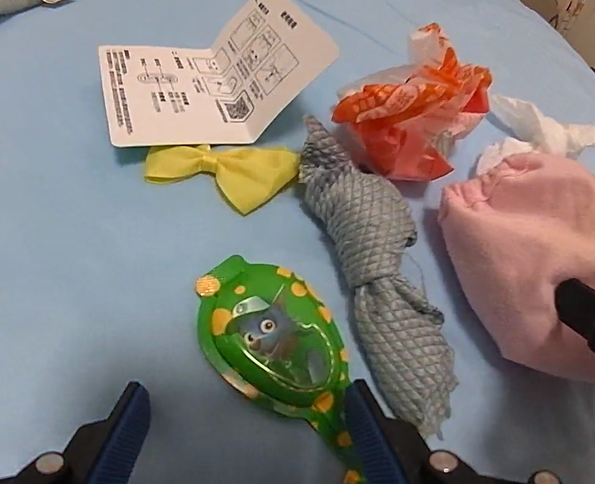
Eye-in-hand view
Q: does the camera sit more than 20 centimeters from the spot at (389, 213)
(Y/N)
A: N
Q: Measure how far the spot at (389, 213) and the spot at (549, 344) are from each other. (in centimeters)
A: 8.3 centimeters
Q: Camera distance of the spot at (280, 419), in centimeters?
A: 11.9 centimeters
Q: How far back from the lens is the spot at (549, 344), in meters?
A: 0.122 meters
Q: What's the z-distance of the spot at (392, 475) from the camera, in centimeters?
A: 7.3 centimeters
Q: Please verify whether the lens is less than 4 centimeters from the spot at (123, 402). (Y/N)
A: N
